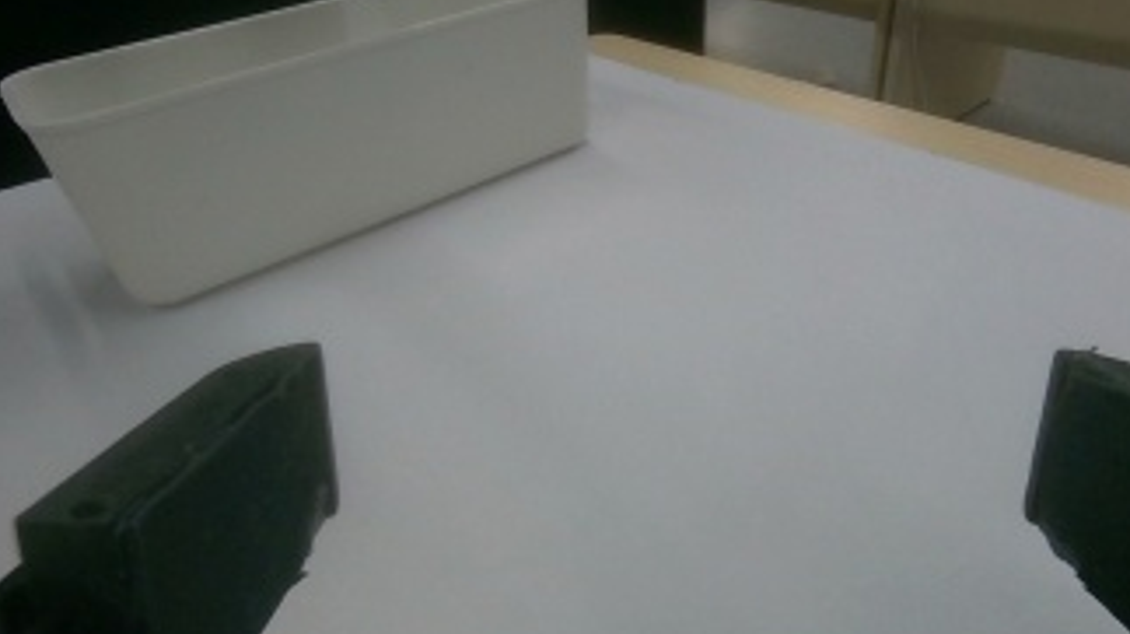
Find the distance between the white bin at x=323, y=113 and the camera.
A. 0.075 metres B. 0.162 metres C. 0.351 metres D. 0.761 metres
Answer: C. 0.351 metres
